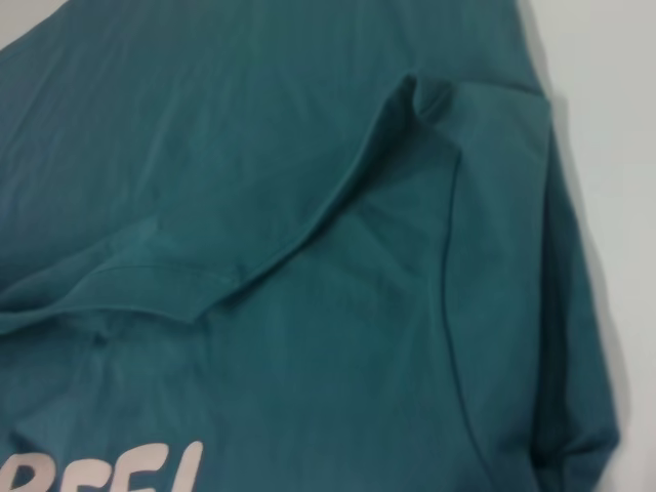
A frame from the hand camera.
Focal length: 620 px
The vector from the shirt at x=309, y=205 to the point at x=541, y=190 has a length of 4.5 in.
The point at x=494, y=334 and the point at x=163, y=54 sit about 12.5 in from each other.
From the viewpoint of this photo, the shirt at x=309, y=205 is 12.4 in away.
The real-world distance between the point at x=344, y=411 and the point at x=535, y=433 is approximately 3.0 in.
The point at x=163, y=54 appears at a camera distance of 17.2 in.
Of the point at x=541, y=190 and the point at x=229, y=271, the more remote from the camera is the point at x=229, y=271.
